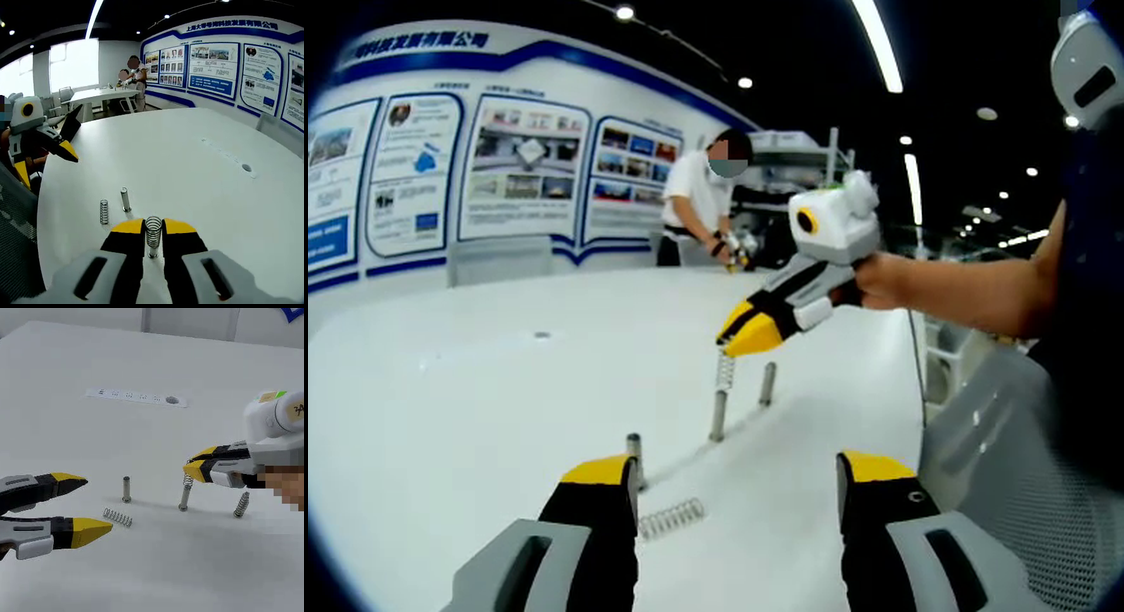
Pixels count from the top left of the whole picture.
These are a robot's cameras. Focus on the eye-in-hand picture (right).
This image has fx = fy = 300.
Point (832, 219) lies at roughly 23.2 cm from the camera.
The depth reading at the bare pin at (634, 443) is 19.8 cm.
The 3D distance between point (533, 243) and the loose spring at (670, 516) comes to 107.9 cm.
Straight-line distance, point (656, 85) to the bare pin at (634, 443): 298.8 cm.
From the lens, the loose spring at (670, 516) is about 18.9 cm away.
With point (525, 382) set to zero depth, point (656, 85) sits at 186.5 cm.
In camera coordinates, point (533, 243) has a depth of 95.6 cm.
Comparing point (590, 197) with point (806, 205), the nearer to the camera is point (806, 205).
